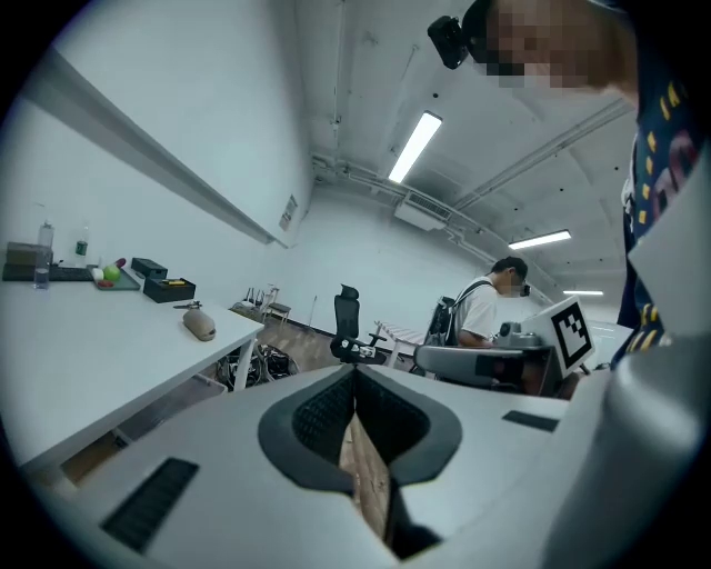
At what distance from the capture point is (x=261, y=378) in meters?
1.238

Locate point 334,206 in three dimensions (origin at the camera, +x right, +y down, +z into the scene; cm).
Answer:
(-39.1, -157.4, 325.2)

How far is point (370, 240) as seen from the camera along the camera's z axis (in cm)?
331.7

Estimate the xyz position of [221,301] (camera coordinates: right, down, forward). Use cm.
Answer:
(-160.6, 23.3, 171.9)

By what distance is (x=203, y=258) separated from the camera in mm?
1260

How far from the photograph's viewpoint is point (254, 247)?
2132 mm

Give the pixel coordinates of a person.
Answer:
(489,311)

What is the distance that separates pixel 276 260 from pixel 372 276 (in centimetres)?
187.5

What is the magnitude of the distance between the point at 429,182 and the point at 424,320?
9.033ft

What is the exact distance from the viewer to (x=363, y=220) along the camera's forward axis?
3.307 meters

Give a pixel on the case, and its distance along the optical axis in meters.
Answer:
(200, 323), 0.460 meters

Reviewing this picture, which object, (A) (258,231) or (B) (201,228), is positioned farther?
(A) (258,231)

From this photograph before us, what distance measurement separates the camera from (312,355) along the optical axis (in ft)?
7.266

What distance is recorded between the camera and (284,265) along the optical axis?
3.128 metres

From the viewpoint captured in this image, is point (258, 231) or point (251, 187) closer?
point (251, 187)

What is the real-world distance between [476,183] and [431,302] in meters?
2.447

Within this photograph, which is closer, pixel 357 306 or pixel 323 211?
pixel 357 306

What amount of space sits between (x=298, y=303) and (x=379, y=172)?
2850 mm

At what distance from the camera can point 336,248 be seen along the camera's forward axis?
324.3cm
